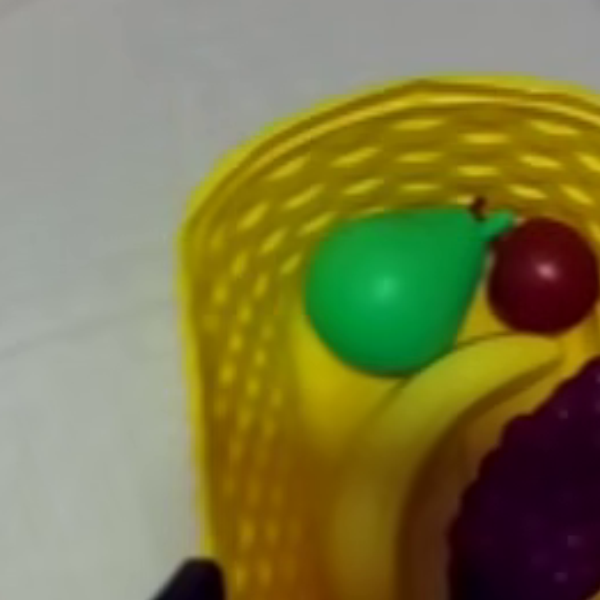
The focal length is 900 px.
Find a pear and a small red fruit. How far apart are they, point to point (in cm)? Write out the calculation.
Pear: pixel (387, 288), depth ≈ 33.2 cm
Small red fruit: pixel (541, 274), depth ≈ 34.6 cm
Difference in the image plane ≈ 6.1 cm
Depth difference = 34.6 - 33.2 = 1.4 cm
Distance = sqrt(difference in the image plane^2 + depth difference^2) = sqrt(6.1^2 + 1.4^2) = 6.3 cm
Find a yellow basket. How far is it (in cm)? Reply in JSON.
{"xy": [242, 408], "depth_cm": 31.0}
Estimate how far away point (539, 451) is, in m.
0.317
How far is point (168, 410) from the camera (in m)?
0.385
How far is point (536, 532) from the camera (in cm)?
30.2
